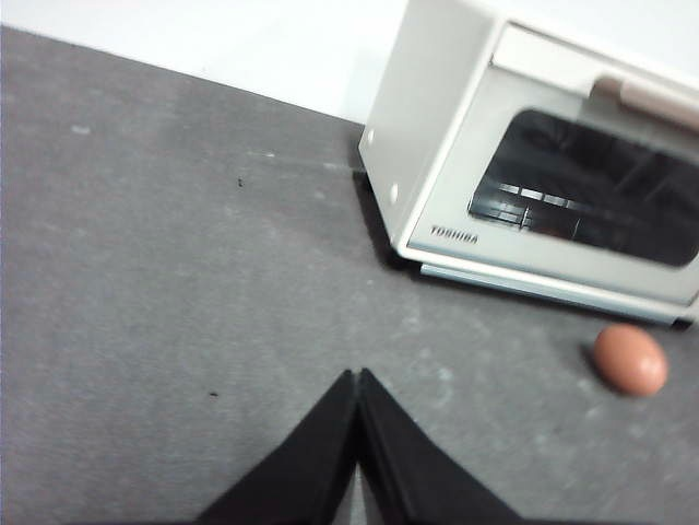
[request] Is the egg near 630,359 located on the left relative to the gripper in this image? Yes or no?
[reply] No
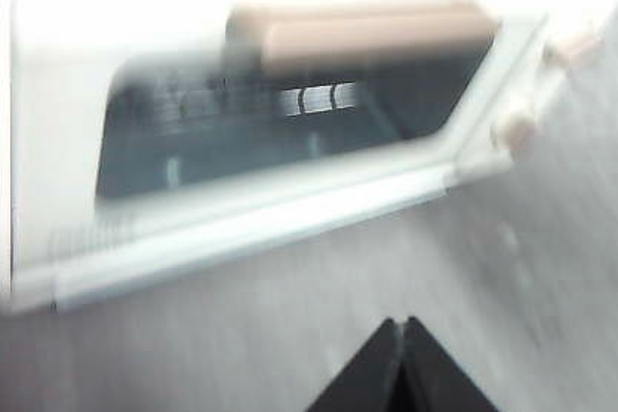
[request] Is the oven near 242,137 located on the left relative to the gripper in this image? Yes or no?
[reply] Yes
